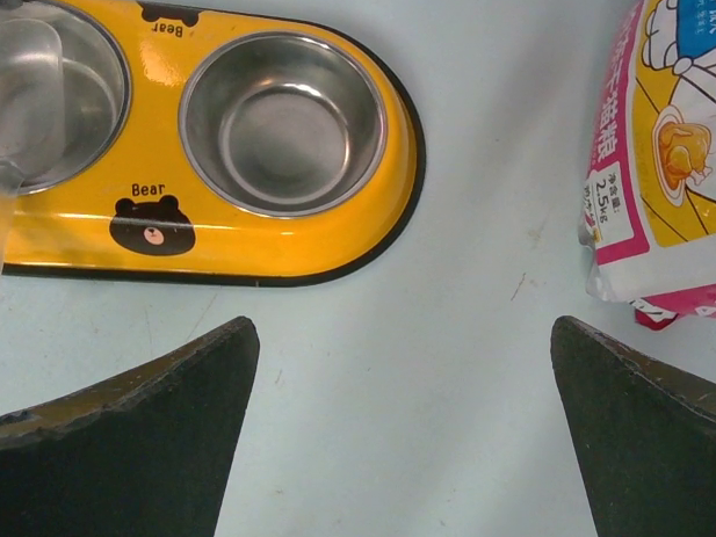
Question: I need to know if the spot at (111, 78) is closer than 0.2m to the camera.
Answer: No.

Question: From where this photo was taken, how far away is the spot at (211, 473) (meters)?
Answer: ~0.120m.

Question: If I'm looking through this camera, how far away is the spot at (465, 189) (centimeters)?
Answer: ~39.7cm.

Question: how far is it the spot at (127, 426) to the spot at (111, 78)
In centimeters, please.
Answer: ~32.5cm.

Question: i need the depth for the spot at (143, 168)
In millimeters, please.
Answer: ~329mm.

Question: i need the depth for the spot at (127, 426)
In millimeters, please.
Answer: ~86mm.

